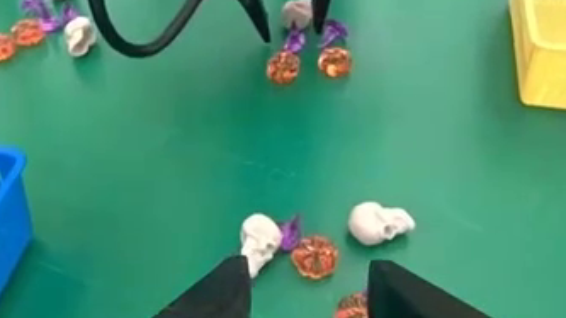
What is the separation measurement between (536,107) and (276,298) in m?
0.223

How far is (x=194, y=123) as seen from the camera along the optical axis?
0.363 meters

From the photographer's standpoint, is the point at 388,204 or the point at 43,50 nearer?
the point at 388,204

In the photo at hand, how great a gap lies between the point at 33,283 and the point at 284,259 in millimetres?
135

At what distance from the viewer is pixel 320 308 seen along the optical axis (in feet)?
0.909

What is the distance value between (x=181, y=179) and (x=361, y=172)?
109 millimetres

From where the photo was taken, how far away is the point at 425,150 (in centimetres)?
34.9

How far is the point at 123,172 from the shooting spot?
0.335 metres

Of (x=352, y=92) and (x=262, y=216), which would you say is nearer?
(x=262, y=216)

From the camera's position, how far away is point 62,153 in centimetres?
34.5

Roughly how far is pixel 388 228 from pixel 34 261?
195 millimetres

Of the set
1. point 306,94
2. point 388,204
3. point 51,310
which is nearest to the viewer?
point 51,310

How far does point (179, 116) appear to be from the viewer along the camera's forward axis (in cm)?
36.7

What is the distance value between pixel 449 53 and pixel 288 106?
131 mm

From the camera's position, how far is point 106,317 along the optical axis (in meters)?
0.273

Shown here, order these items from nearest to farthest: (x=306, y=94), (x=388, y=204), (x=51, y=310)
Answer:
1. (x=51, y=310)
2. (x=388, y=204)
3. (x=306, y=94)

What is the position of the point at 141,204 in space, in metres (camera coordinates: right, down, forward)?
(-0.083, 0.027, 0.319)

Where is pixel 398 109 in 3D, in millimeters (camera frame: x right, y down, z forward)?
(76, -32, 373)

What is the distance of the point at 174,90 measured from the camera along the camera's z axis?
0.383 meters

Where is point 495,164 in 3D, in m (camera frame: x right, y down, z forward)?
(0.129, 0.003, 0.342)

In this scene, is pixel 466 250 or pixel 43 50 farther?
pixel 43 50

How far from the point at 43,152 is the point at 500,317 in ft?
0.932

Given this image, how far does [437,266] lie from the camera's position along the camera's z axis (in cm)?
29.4
